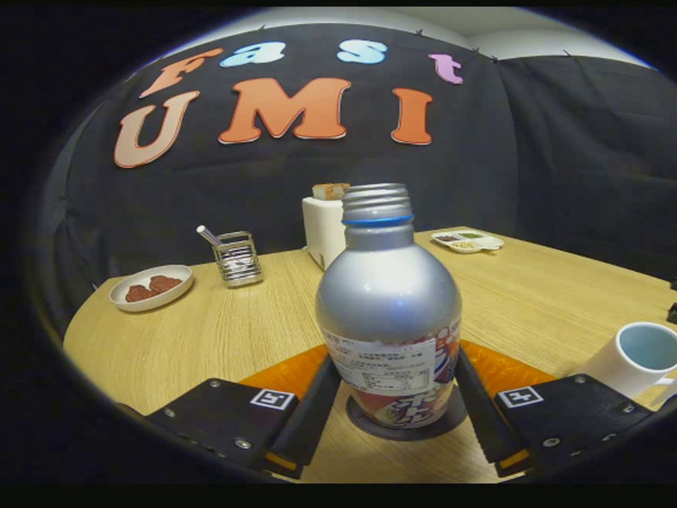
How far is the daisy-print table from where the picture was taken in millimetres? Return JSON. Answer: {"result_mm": null}
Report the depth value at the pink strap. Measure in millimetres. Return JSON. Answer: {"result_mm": null}
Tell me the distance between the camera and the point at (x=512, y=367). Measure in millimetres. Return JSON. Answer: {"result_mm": 84}
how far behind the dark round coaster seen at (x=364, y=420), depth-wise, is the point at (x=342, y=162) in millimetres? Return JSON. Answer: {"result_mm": 420}
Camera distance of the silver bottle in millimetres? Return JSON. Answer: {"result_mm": 88}
